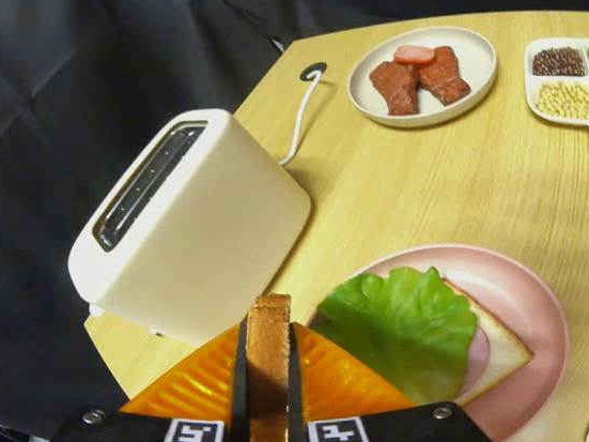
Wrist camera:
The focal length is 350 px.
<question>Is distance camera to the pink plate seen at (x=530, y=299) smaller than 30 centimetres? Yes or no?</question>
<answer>yes</answer>
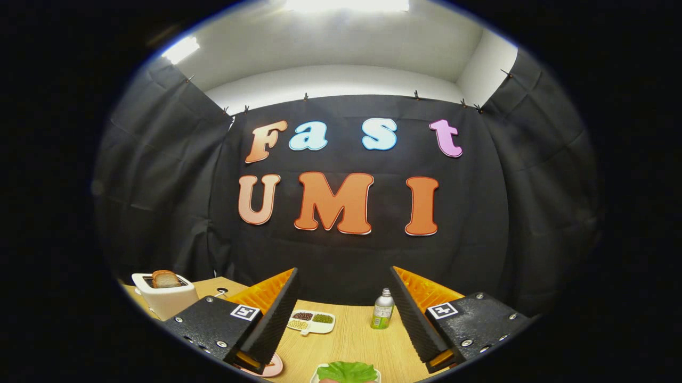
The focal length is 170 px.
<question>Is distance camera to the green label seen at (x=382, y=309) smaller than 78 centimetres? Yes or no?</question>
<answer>yes</answer>
